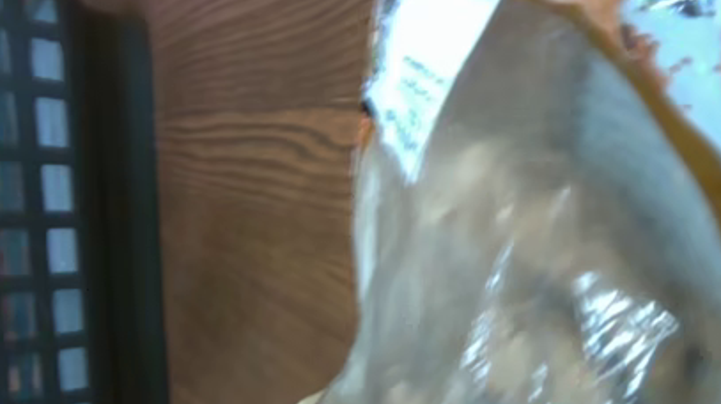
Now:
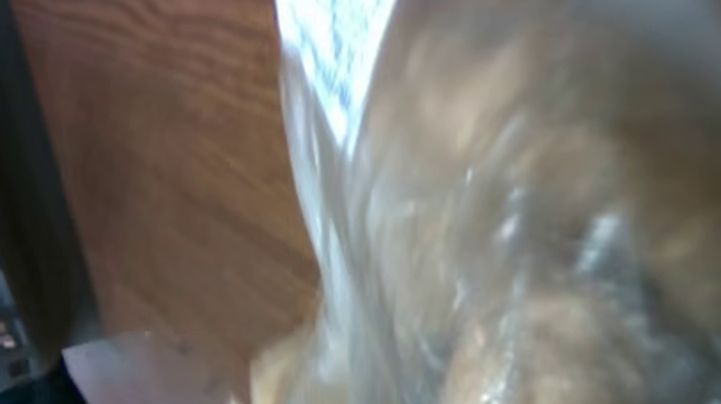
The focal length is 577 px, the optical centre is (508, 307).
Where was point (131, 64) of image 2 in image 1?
[282, 197]
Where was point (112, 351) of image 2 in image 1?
out of view
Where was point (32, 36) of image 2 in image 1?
[173, 182]
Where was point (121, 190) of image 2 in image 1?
[237, 323]
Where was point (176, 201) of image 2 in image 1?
[307, 331]
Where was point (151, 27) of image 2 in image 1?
[316, 159]
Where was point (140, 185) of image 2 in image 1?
[264, 316]
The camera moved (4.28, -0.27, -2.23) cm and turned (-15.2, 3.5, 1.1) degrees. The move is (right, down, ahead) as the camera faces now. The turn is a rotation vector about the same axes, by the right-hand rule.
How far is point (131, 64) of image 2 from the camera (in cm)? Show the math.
In image 1: (282, 197)
Lens distortion: small
With the camera's turn undone = (282, 197) rotated by (15.2, -3.5, -1.1) degrees = (213, 25)
Shift in x = 213 − 131 = 82 px
Pixels from centre = 213 − 508 = -295 px
Depth = (focal length × move right − pixels from centre × move ahead) ÷ shift = (577 × 4.28 − (-295) × (-2.23)) ÷ 82 = (2469.56 − 657.85) ÷ 82 = 1811.71 ÷ 82 = 22.1 cm
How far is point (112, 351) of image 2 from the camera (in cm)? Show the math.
In image 1: out of view, so can't triangulate
Depth ≈ 38.4 cm
